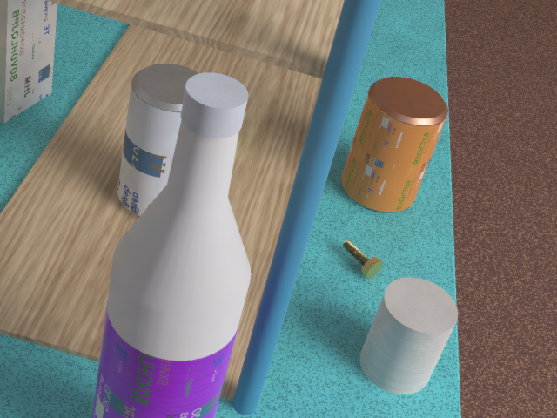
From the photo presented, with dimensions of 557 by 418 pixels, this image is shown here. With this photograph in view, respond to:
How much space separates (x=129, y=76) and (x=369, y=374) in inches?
16.62

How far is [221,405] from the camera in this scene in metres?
0.688

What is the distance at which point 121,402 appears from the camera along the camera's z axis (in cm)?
54.9

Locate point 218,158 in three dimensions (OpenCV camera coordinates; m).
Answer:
(-0.029, -0.025, 0.459)

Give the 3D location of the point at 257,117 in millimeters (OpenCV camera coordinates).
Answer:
(-22, -93, 968)

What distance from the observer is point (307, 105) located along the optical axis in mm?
1003

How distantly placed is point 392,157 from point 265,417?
0.280 metres

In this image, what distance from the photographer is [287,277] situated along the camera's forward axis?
0.598 metres

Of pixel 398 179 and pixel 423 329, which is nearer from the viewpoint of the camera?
pixel 423 329

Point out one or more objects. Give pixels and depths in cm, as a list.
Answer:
- bottle [179,273]: 48.6 cm
- can [393,144]: 84.4 cm

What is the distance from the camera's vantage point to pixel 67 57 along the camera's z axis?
0.988 metres

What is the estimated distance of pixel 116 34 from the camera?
104.3 cm

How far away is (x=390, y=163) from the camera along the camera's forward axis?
857mm

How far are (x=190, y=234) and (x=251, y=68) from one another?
0.581m

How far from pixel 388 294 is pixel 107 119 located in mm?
352

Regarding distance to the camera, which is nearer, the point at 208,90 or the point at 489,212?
the point at 208,90

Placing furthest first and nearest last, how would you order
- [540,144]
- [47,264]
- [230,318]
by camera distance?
[540,144]
[47,264]
[230,318]

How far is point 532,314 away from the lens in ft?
6.113
